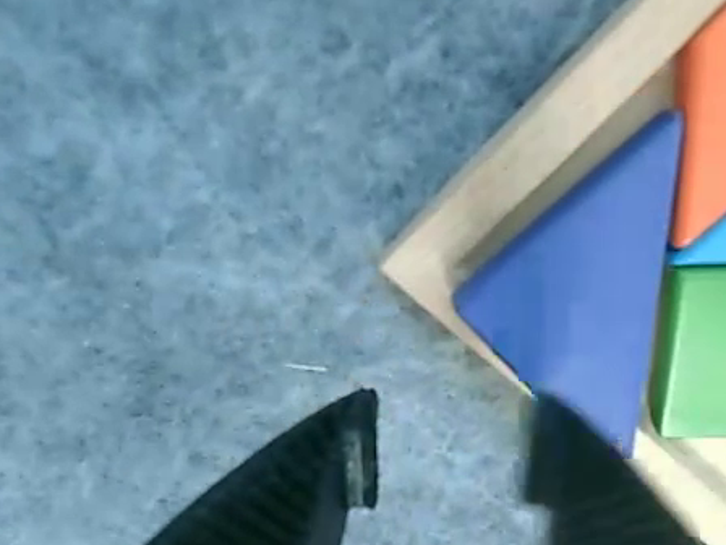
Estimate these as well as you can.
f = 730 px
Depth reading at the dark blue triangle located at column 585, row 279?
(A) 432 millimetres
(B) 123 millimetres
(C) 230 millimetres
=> B
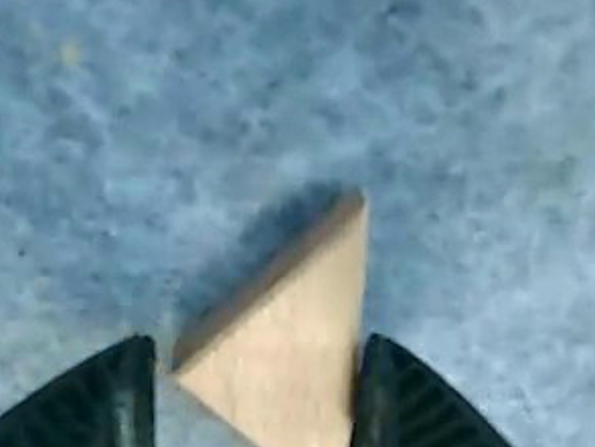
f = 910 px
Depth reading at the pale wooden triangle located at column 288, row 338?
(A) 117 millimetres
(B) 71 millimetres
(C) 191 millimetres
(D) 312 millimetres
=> A
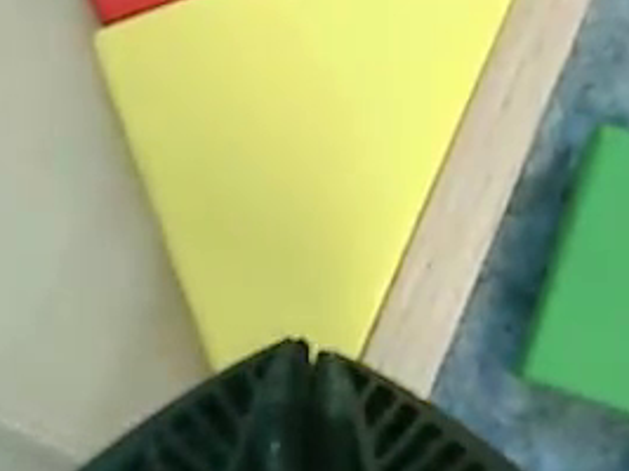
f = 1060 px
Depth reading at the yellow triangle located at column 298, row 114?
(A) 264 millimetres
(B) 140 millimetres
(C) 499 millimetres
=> B
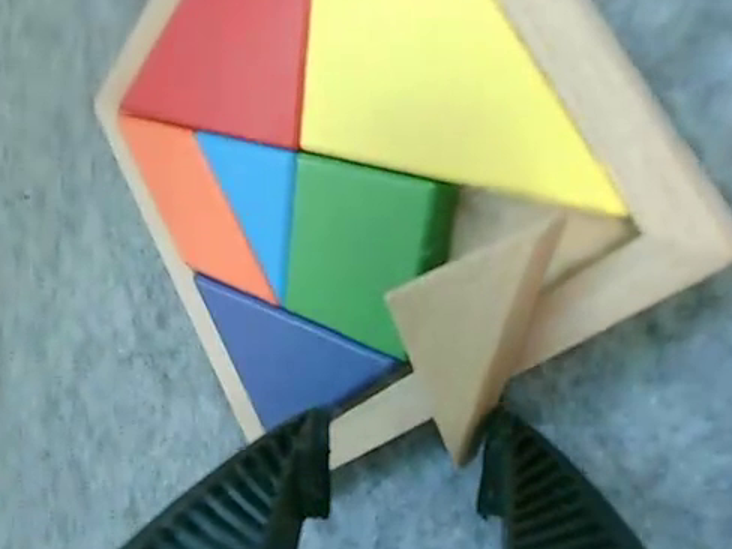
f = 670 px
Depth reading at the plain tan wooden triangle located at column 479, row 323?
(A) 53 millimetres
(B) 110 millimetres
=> B
